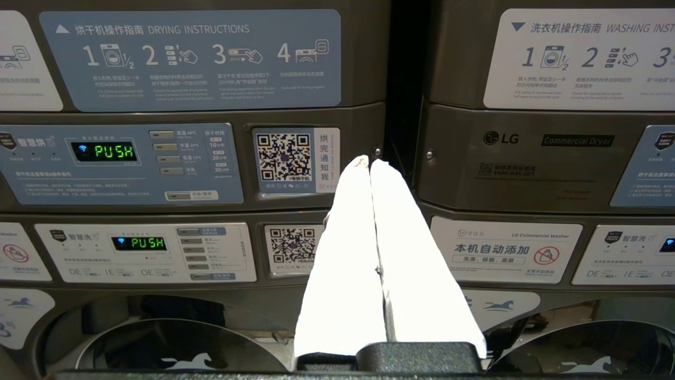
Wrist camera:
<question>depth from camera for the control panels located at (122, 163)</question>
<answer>Around 40.6 cm.</answer>
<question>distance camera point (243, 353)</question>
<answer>Around 62.1 cm.</answer>
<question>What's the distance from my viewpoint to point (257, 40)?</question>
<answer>Around 34.2 cm.</answer>
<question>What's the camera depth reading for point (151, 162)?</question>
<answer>Around 40.5 cm.</answer>
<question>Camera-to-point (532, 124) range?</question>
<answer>Around 37.8 cm.</answer>
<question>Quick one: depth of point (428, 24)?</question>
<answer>Around 37.3 cm.</answer>
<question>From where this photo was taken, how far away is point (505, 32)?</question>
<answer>Around 33.6 cm.</answer>
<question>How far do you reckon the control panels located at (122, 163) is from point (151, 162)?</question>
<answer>Around 3.5 cm.</answer>
